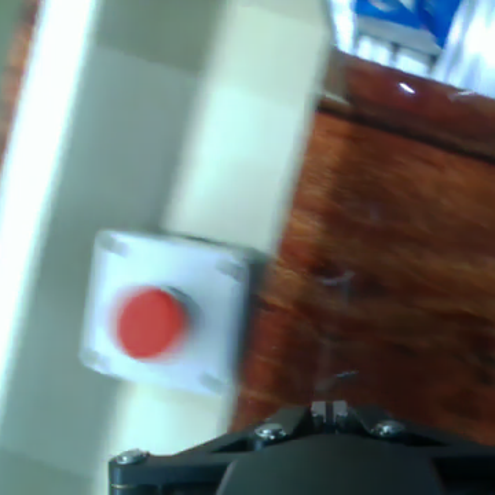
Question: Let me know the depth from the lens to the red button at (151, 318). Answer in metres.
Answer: Its depth is about 0.283 m.

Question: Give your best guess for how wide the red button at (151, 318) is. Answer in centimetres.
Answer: About 3.2 cm, judging by the image.

